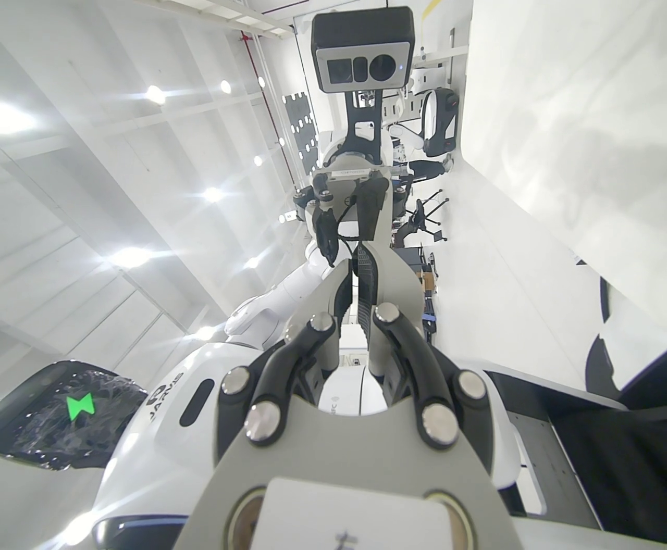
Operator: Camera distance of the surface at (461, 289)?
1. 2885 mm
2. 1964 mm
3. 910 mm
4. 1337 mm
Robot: 1
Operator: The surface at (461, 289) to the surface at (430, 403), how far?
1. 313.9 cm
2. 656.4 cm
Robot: 1
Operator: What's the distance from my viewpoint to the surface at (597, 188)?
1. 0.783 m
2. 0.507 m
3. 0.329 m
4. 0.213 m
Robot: 4
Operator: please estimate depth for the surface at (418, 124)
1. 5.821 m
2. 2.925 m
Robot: 2
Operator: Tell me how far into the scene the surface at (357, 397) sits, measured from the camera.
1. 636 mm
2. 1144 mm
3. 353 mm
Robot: 3
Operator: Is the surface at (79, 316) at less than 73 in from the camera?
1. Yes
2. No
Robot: 2
